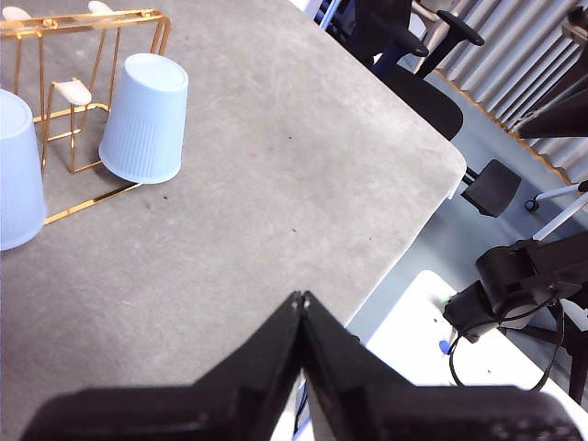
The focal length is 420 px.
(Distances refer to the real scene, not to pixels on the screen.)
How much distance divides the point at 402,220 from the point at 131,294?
424 millimetres

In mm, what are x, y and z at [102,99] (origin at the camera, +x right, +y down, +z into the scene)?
(-258, -158, 546)

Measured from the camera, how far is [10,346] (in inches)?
13.28

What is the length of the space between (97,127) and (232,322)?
29.5cm

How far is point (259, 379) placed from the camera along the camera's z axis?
8.0 cm

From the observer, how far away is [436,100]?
74.58 inches

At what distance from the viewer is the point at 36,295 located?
36.9 centimetres

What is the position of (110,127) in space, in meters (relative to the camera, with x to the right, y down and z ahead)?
(-0.190, -0.094, 0.421)

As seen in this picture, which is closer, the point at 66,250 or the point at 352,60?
the point at 66,250

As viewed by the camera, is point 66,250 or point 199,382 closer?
point 199,382

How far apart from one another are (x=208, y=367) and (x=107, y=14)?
1.085ft

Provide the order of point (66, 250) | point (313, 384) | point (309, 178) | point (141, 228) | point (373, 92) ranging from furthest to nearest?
point (373, 92), point (309, 178), point (141, 228), point (66, 250), point (313, 384)

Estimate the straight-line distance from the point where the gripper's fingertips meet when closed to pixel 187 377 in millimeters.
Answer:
294

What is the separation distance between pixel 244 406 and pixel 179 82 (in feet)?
1.29

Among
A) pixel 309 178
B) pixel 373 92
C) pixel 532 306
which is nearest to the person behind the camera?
pixel 532 306

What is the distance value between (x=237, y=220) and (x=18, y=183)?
24.8cm

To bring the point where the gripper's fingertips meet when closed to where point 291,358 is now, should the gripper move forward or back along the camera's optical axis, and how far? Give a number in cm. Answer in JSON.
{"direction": "back", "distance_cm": 2.8}

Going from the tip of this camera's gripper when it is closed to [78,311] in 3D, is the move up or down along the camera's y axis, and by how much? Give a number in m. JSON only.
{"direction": "down", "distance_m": 0.054}

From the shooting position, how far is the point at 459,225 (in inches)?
88.56

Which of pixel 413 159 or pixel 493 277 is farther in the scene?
pixel 413 159

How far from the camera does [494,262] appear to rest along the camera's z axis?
20.12 inches

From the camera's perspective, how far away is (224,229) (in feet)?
1.65

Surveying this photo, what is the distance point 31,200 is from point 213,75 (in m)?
0.42

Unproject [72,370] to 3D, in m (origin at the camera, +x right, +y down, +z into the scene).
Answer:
(-0.188, 0.123, 0.345)

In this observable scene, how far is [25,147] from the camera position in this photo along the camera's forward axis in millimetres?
299

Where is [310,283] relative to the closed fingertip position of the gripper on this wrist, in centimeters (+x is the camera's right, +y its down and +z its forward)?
(1.3, 4.9, 37.7)

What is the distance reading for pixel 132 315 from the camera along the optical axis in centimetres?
39.3
